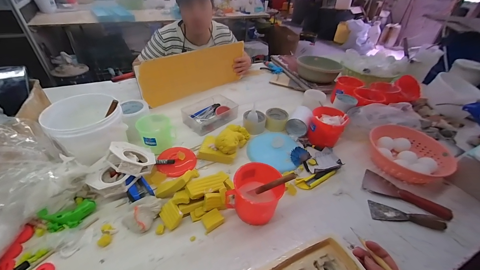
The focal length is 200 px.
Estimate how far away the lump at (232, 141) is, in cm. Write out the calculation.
Edges: (219, 151), (244, 127)
Physical size parallel to the image plane ~ 11.3 cm
Apparent size = sqrt((244 - 219)**2 + (151 - 127)**2) = 35 px
Depth = focal length * physical size / apparent size = 200 * 11.3 / 35 = 64.6 cm
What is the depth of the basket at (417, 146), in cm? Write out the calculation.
Edges: (369, 137), (457, 169)
Physical size parallel to the image plane ~ 30.8 cm
Apparent size = sqrt((457 - 369)**2 + (169 - 137)**2) = 94 px
Depth = focal length * physical size / apparent size = 200 * 30.8 / 94 = 65.5 cm
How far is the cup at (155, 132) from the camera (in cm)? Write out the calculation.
Edges: (143, 116), (161, 152)
Physical size parallel to the image plane ~ 13.3 cm
Apparent size = sqrt((161 - 143)**2 + (152 - 116)**2) = 40 px
Depth = focal length * physical size / apparent size = 200 * 13.3 / 40 = 66.5 cm
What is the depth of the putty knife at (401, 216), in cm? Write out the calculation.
Edges: (369, 208), (447, 227)
Physical size parallel to the image plane ~ 21.0 cm
Apparent size = sqrt((447 - 369)**2 + (227 - 208)**2) = 80 px
Depth = focal length * physical size / apparent size = 200 * 21.0 / 80 = 52.5 cm
